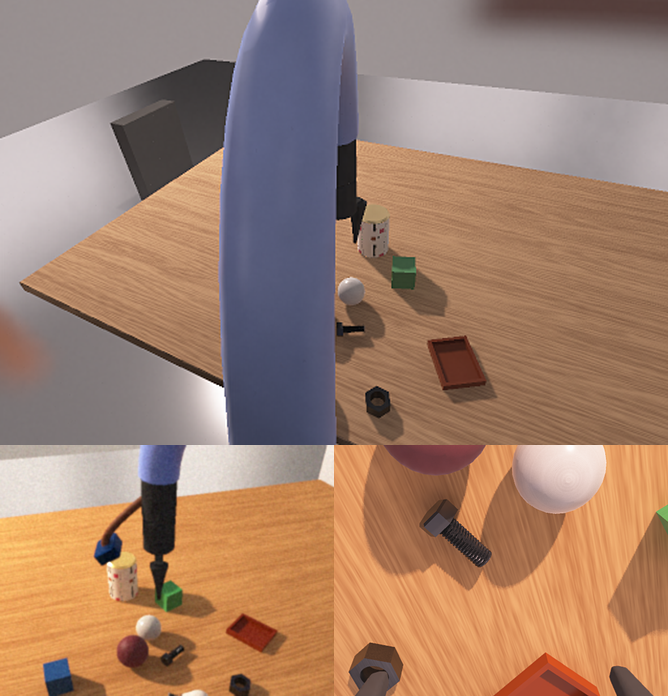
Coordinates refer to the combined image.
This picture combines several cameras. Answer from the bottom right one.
the ball at pixel (x=559, y=468) z-depth (metres): 0.203
distant one of the nut at pixel (x=377, y=658), the tray at pixel (x=543, y=692): tray
viewer distance to the bolt at pixel (x=454, y=531) (metres): 0.258
point-to-point distance the tray at pixel (x=543, y=692)–the bolt at pixel (x=454, y=531) (metres): 0.198
lens-to-point at (x=445, y=675) distance (metres): 0.350
closer: the point at (x=635, y=494) or the point at (x=621, y=632): point at (x=635, y=494)
the nut at pixel (x=377, y=658)–the ball at pixel (x=559, y=468) distance (metres): 0.217
the point at (x=444, y=646) range from camera (metres): 0.332
